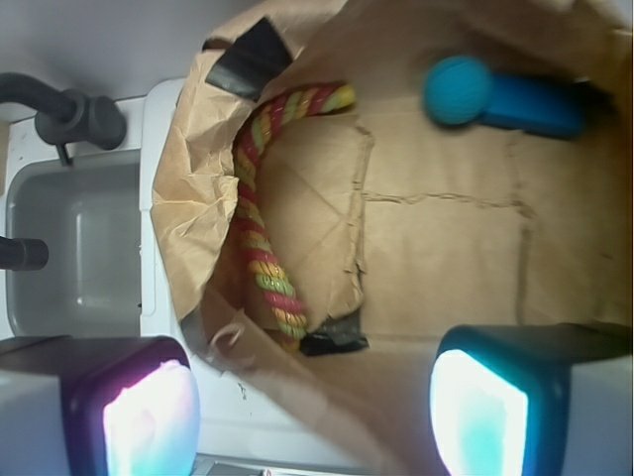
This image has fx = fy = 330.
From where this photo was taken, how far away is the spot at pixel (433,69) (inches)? Somewhere near 7.7 in.
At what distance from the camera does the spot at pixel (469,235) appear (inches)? It's about 8.1 in away.
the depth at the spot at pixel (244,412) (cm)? Looks like 23.3 cm.
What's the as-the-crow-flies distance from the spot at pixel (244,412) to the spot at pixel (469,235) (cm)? Around 19.7 cm, point to point.
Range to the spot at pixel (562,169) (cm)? 19.9 cm.
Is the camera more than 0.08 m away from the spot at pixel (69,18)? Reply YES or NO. YES
